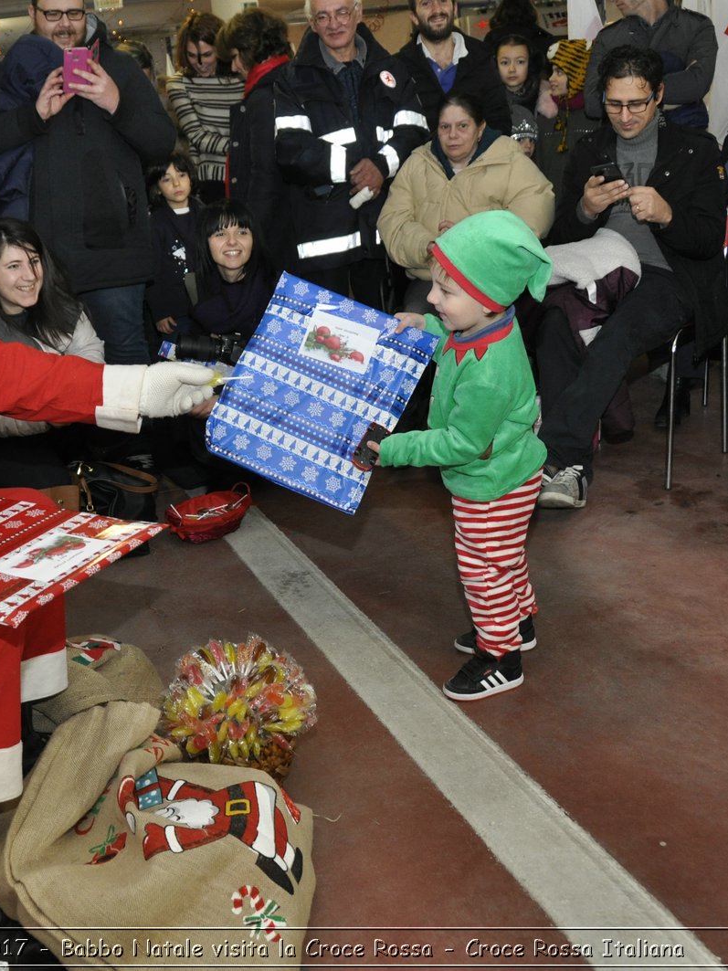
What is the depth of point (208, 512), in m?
4.66
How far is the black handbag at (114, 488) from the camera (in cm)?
471.5
